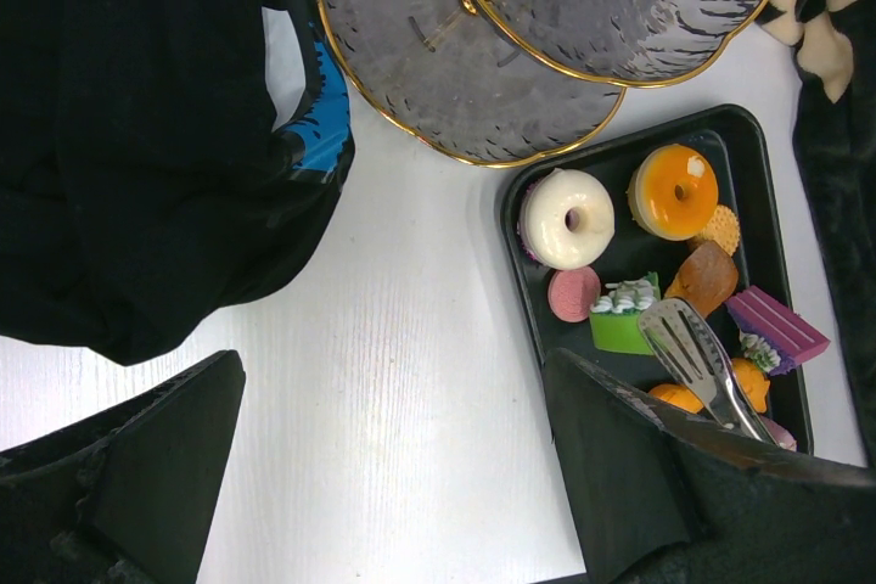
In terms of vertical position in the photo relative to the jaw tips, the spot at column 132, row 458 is further down.
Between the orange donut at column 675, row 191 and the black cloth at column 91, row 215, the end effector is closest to the black cloth.
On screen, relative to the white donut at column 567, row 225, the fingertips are lower.
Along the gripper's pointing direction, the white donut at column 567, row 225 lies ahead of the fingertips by 19.3 cm.
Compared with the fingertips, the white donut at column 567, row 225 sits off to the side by 12.3 cm right.
